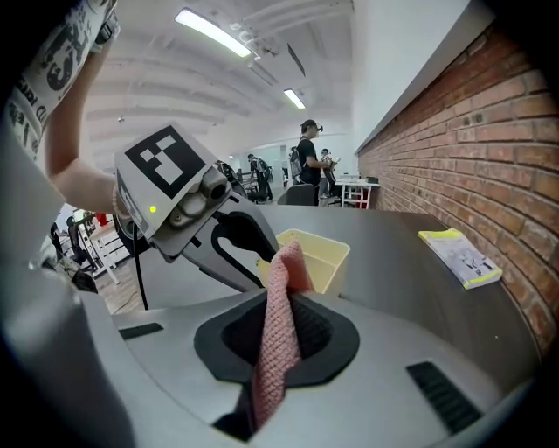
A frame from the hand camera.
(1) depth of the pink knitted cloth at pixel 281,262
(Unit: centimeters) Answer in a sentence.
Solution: The pink knitted cloth at pixel 281,262 is at a depth of 11.1 centimetres.
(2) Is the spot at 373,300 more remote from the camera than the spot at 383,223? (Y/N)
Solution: N.
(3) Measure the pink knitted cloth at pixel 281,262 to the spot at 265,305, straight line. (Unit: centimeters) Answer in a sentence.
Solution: As the crow flies, the pink knitted cloth at pixel 281,262 to the spot at 265,305 is 3.9 centimetres.
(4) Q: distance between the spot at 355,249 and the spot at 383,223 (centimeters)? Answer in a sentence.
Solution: The 3D distance between the spot at 355,249 and the spot at 383,223 comes to 25.4 centimetres.
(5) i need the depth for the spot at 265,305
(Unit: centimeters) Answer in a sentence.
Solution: The distance between the lens and the spot at 265,305 is 8.0 centimetres.
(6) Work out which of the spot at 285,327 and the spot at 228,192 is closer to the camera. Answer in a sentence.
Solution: For the spot at 285,327 versus the spot at 228,192, closer to the camera is the spot at 285,327.
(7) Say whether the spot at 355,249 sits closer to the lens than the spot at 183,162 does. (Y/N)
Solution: N.
